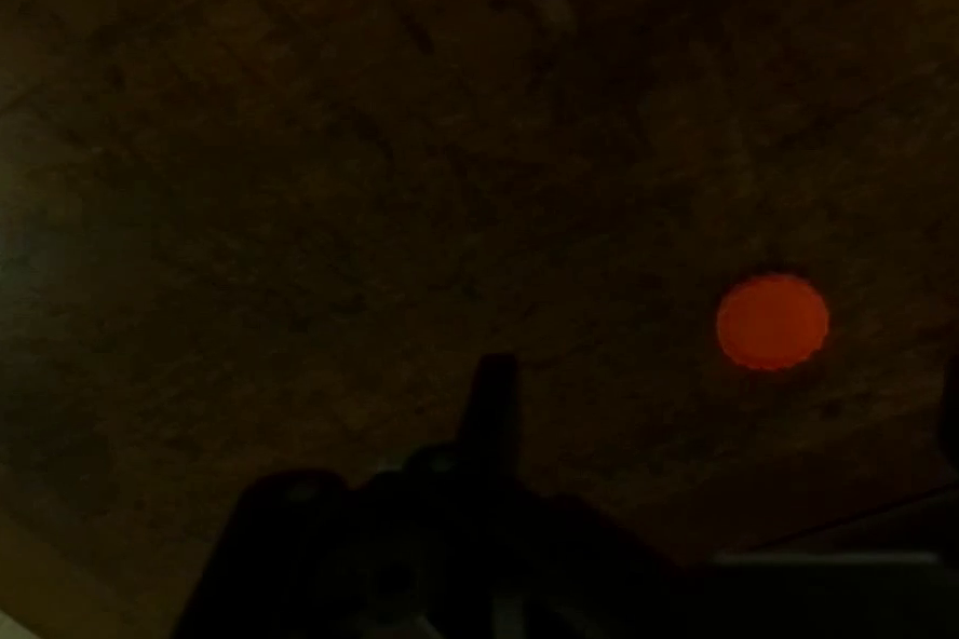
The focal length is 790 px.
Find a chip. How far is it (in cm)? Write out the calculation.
Position in the image: (772, 321)
Edge pixels: (715, 322), (829, 322)
Size in the image = 829 - 715 = 114 px
True size ≈ 3.2 cm
Depth = focal length * true size / size in the image = 790 * 3.2 / 114 = 22.2 cm
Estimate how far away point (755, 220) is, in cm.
21.2
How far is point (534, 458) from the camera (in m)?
0.265
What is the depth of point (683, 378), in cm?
24.3
